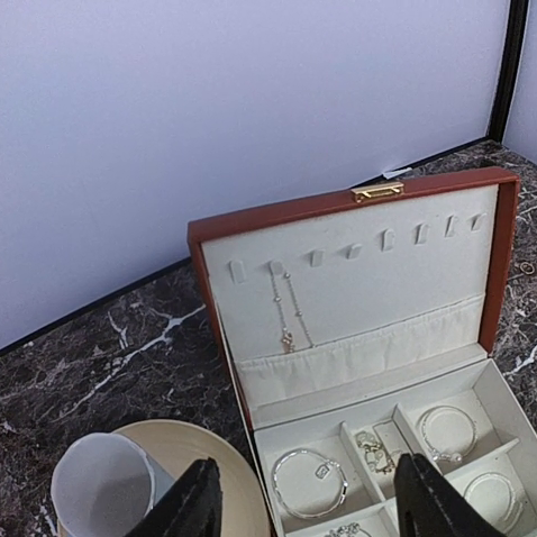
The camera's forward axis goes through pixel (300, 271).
quick one: x, y, z of the box lid from the camera in cm? axes x right, y down, z forward. Answer: (6.0, 0.6, 27.6)
